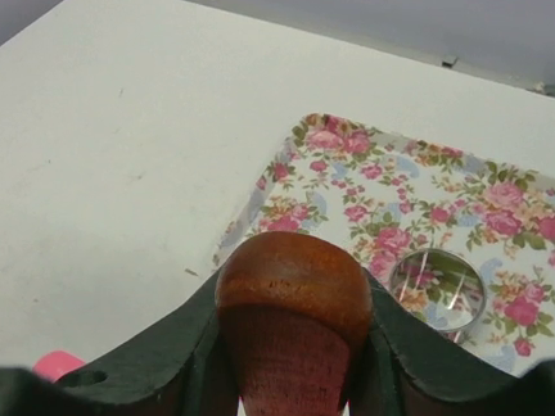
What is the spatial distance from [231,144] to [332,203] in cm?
12.4

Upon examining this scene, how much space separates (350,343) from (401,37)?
2.058ft

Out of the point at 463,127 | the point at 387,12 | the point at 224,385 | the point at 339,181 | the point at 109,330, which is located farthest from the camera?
the point at 387,12

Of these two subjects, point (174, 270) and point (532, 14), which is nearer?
point (174, 270)

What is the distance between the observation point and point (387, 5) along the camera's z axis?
0.645 m

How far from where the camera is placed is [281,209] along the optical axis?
49.1cm

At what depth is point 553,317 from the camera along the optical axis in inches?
16.12

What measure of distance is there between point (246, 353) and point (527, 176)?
1.477 feet

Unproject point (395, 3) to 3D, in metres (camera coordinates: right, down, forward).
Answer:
(0.137, -0.237, 0.638)

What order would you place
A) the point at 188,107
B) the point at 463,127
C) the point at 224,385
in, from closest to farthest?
the point at 224,385, the point at 463,127, the point at 188,107

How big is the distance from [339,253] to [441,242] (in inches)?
15.02

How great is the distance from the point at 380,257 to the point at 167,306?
17.4cm

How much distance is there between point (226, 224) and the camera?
48.8 centimetres

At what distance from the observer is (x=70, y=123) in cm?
58.2

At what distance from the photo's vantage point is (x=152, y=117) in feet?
1.912

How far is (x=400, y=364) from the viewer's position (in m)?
0.080

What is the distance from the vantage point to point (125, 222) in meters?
0.494

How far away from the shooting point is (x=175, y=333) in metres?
0.095

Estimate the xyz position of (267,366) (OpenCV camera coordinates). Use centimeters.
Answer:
(-0.2, 3.1, 10.9)

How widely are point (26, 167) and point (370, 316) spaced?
517mm

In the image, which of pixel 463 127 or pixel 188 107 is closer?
pixel 463 127

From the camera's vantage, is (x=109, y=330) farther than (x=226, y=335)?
Yes

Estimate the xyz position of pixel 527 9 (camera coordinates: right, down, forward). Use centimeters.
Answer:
(26.1, -20.7, 56.7)
